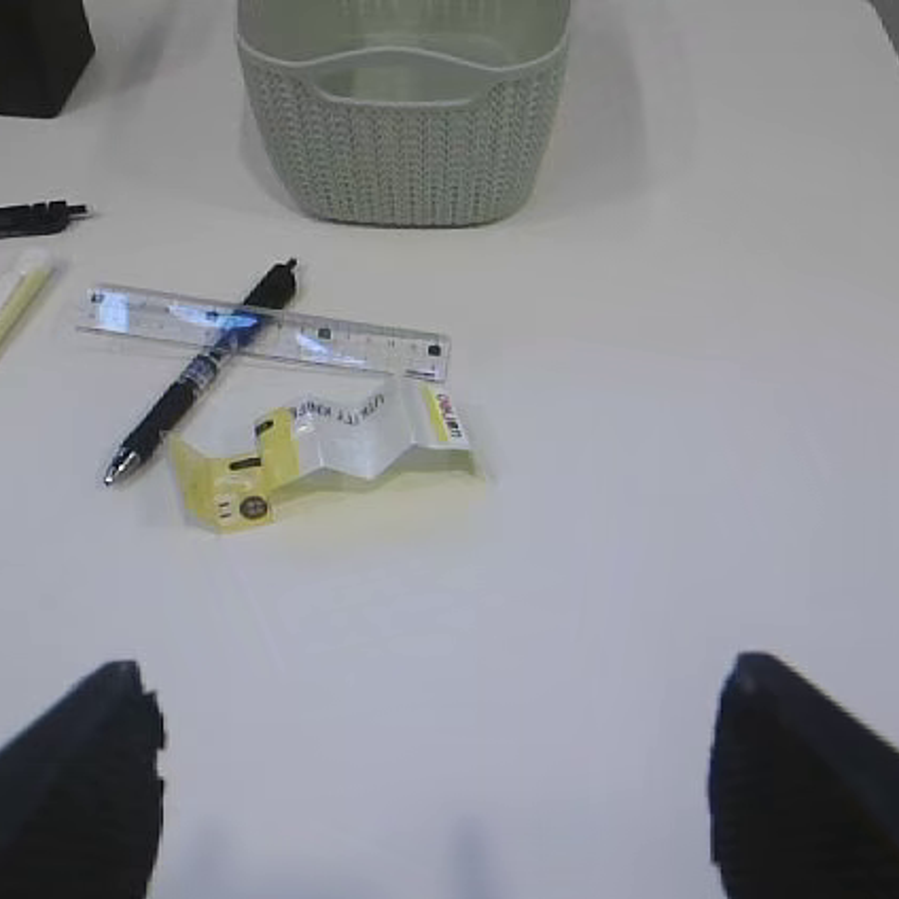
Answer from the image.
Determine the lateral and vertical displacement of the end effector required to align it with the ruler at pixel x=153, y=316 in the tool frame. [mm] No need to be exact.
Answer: 117 mm to the left, 58 mm down
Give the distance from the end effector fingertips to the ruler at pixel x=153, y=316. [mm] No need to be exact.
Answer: 380 mm
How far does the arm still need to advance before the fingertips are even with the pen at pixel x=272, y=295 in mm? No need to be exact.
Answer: 370 mm
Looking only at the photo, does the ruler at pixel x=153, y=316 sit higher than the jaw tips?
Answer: yes
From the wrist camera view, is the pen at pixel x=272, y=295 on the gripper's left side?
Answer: yes
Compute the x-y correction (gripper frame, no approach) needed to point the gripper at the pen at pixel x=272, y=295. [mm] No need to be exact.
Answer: 65 mm to the left, 52 mm down
